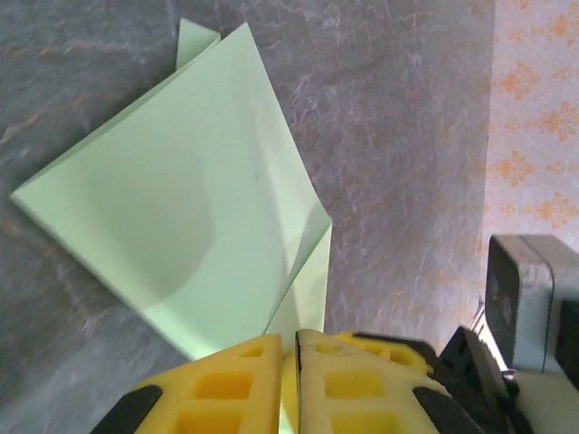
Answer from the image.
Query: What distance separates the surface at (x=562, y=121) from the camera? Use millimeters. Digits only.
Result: 542
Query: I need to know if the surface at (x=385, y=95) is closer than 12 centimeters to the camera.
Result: no
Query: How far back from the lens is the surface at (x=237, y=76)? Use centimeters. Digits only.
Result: 13.4
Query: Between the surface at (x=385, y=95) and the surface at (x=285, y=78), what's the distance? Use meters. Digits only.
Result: 0.113
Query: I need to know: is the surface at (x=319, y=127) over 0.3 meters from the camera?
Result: no
